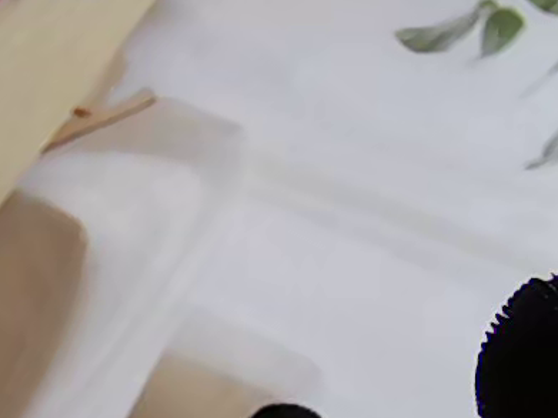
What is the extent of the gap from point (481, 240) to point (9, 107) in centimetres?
44.0

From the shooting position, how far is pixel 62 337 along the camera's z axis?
56.8cm

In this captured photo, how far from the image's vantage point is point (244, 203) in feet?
2.310

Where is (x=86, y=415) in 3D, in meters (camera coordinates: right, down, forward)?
(-0.140, 0.150, 0.542)

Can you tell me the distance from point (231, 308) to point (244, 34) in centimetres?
29.0

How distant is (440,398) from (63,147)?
38.3 cm

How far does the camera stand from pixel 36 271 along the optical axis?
1.937 feet

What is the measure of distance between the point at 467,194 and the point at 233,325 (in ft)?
0.869

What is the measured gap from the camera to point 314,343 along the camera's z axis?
0.652 meters

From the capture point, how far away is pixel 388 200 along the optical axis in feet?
2.433

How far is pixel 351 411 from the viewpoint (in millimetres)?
628

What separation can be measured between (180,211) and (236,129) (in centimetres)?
11.0

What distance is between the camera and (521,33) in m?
0.858

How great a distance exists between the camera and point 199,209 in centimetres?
68.4

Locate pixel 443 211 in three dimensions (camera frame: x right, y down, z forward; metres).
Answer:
(0.146, 0.006, 0.748)

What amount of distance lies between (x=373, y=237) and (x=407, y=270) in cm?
4.2

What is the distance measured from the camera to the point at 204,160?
2.345 feet

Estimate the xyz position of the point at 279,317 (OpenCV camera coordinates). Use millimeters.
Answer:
(-1, 92, 656)
